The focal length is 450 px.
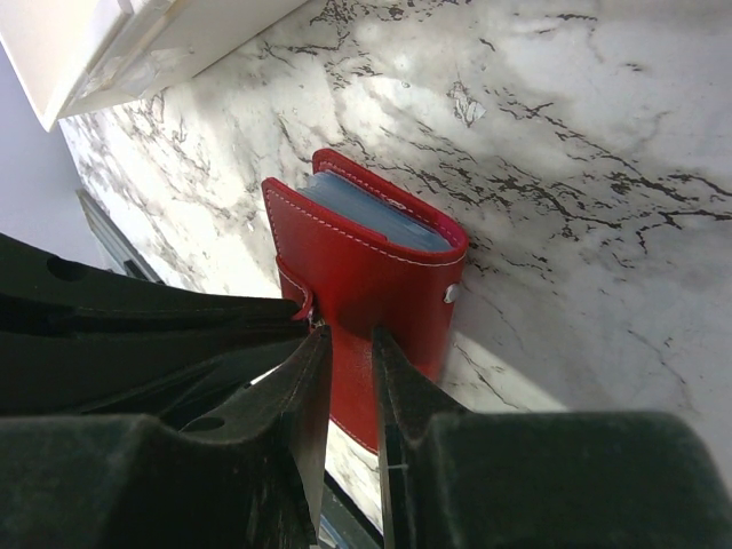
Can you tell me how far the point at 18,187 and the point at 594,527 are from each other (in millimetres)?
788

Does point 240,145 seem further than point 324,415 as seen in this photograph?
Yes

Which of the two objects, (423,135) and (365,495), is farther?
(365,495)

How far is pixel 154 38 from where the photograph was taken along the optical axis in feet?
0.413

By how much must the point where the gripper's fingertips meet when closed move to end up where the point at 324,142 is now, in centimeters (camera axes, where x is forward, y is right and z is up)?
(1.6, -1.1, 6.9)

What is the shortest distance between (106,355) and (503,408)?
0.393 ft

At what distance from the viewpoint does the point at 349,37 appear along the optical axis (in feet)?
0.440

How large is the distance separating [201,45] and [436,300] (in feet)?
0.386

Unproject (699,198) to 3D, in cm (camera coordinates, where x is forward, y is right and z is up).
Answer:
(8.4, 6.3, 1.5)

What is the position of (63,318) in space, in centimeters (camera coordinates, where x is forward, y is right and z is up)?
(10.5, -7.2, -1.0)

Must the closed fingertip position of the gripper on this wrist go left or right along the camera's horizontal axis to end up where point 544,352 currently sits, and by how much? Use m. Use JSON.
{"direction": "right", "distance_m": 0.056}

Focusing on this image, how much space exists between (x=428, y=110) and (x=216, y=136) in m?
0.146

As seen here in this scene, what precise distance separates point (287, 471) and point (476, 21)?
0.336ft

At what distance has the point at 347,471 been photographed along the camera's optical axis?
290mm

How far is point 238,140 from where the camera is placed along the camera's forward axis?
21.5 cm

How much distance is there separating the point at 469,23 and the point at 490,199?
0.043m

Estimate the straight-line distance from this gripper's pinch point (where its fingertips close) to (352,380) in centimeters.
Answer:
3.0

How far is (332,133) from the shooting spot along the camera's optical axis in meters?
0.159

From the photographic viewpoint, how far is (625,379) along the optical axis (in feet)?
0.367

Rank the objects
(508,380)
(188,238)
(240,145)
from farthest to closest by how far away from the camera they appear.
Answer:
(188,238) > (240,145) > (508,380)

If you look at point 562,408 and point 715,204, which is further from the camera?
point 562,408

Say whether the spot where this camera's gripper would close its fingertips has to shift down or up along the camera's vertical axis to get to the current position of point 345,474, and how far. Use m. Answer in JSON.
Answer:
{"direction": "down", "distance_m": 0.110}

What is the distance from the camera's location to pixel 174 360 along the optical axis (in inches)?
4.73

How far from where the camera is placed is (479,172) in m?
0.119

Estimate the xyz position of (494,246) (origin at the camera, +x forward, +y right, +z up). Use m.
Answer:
(0.126, 0.035, 0.009)

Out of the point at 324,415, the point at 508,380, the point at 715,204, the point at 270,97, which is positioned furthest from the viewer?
the point at 270,97

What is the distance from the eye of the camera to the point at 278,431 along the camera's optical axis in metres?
0.067
